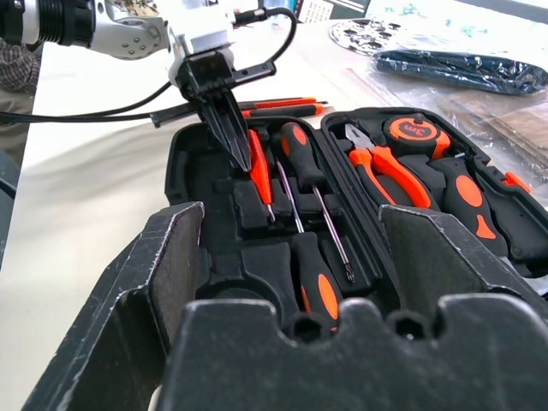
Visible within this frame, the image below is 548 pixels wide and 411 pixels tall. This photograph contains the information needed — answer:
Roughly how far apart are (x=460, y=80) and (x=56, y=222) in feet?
1.661

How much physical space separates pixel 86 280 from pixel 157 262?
0.214 m

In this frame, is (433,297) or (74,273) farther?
(74,273)

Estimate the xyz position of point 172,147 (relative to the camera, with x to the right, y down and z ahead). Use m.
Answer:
(-0.089, -0.050, 0.309)

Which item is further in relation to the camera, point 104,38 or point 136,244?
point 104,38

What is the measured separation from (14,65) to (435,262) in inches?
47.36

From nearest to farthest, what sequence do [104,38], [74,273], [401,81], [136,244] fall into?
[136,244]
[74,273]
[104,38]
[401,81]

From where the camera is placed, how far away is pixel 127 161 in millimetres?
342

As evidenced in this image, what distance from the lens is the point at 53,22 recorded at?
27.5 cm

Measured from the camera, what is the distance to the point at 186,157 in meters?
0.318

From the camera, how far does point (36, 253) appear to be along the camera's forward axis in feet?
0.842

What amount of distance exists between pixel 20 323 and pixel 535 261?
35.7 cm

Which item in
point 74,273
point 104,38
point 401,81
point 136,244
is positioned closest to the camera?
point 136,244

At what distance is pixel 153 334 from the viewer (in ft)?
0.209

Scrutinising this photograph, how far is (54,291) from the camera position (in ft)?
0.769

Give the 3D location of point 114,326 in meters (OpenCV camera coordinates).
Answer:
(-0.026, 0.021, 0.057)

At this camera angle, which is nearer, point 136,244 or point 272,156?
point 136,244

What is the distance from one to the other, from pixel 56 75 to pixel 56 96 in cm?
7.1

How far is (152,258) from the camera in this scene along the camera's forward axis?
0.066 metres

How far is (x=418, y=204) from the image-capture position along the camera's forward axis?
0.884 feet

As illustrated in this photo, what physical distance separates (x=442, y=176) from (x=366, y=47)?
406mm

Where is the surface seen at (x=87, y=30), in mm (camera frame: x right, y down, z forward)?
(-157, -148, 289)

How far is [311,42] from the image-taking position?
2.063 feet
